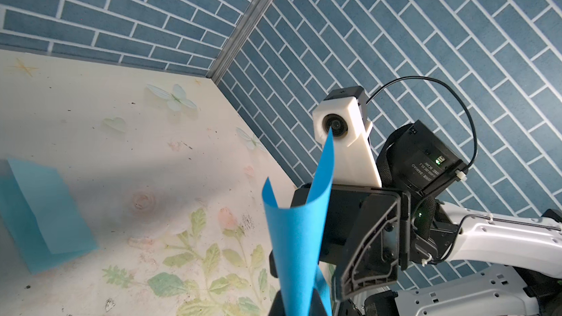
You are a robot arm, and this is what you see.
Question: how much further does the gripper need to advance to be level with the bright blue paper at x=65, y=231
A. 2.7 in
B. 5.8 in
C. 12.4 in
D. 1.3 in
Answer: B. 5.8 in

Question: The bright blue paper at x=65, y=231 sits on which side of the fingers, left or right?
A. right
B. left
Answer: B. left

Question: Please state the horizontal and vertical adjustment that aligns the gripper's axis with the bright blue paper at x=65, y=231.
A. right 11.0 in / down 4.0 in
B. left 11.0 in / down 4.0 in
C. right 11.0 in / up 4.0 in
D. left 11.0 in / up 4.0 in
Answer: B. left 11.0 in / down 4.0 in

